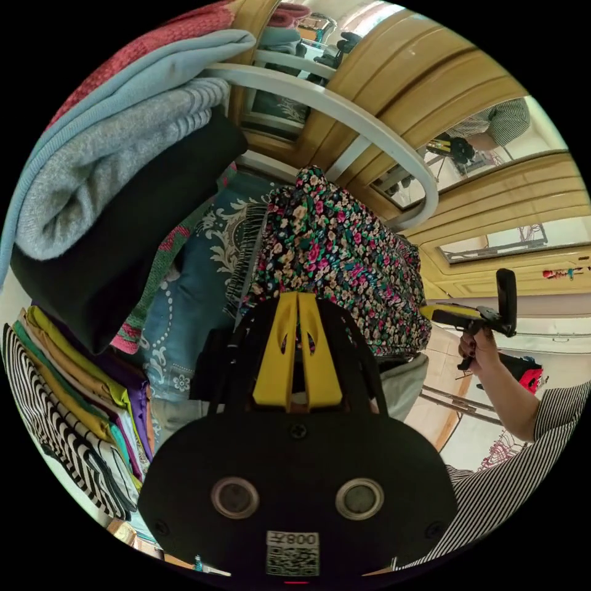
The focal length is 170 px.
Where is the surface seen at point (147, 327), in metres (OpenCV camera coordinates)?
(-0.322, 0.056, 0.286)

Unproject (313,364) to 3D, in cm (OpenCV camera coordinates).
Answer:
(0.7, 2.9, 7.6)

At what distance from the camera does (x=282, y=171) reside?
355mm

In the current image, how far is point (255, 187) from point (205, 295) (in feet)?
0.95

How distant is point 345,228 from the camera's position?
0.864ft

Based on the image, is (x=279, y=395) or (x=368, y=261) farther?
(x=368, y=261)

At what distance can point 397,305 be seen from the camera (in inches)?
12.81

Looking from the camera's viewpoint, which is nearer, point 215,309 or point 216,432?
point 216,432

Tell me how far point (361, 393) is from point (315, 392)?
19 mm

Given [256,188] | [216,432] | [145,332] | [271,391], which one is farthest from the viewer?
[256,188]

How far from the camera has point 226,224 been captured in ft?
1.15

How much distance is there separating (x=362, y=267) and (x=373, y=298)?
0.212 feet

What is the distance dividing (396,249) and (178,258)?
469 mm

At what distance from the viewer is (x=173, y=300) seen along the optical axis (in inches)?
12.13

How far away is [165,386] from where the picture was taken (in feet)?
0.98

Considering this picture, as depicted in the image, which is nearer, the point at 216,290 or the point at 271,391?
the point at 271,391

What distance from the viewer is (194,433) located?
4.3cm

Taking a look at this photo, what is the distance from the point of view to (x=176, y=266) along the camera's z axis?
0.31 meters

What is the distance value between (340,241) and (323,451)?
0.884 feet

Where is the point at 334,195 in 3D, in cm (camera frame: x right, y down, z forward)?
(5.7, -16.4, 23.6)

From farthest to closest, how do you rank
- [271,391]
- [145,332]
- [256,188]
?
[256,188] → [145,332] → [271,391]

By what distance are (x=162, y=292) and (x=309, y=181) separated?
0.34m

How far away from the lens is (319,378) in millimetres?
70
